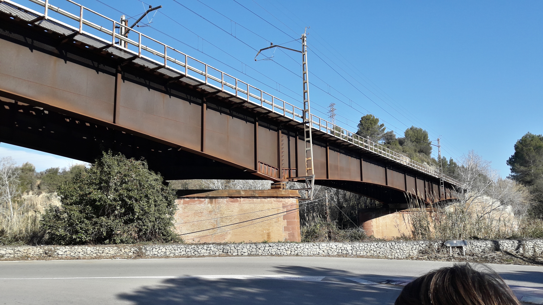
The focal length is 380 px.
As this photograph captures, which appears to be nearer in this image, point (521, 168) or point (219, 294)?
point (219, 294)

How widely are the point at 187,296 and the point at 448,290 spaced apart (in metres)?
8.24

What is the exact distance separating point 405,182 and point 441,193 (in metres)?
13.0

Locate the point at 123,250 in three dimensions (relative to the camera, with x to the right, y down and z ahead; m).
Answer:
(-6.39, 4.25, 16.58)

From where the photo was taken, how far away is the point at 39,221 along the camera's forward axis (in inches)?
764

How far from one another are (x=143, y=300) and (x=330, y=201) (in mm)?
40176

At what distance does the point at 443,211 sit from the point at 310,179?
26.6 feet

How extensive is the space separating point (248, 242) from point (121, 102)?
37.0ft

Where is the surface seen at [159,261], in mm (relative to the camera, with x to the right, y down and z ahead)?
(-4416, 4297, 15180)

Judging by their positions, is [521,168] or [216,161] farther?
[521,168]

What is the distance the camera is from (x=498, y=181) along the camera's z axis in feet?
203

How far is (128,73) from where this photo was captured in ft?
55.0

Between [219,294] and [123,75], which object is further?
[123,75]

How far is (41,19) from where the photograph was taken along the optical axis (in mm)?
12891

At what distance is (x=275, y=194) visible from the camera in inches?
938

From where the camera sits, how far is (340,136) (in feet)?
102

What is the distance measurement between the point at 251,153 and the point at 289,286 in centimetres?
1367

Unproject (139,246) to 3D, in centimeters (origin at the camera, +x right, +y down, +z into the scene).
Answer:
(-576, 411, 1677)

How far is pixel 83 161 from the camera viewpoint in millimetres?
21859

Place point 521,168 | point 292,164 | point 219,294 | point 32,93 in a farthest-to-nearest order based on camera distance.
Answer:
point 521,168, point 292,164, point 32,93, point 219,294

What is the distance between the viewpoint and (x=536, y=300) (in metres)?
8.02

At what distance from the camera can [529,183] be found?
221ft

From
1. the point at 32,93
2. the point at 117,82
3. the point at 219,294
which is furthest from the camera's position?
the point at 117,82
